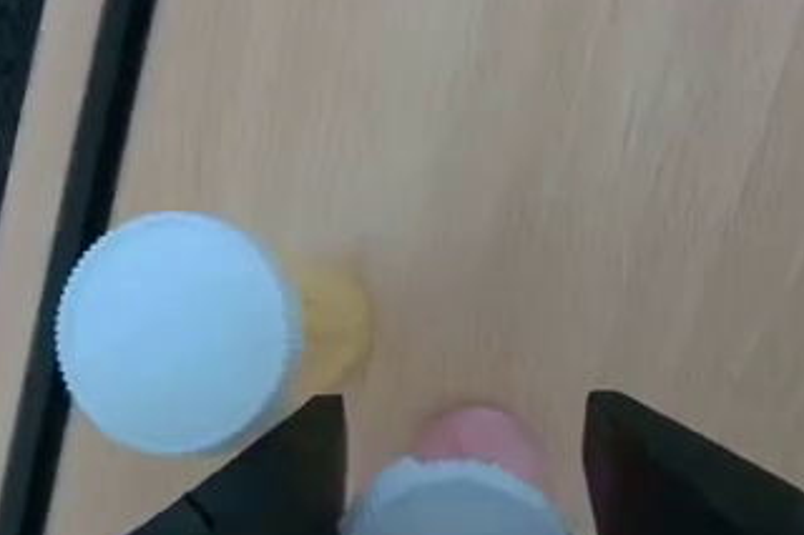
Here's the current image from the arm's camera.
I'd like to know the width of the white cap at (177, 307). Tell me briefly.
Around 26 mm, I'd say.
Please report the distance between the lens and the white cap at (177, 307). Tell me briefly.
Maybe 85 mm.
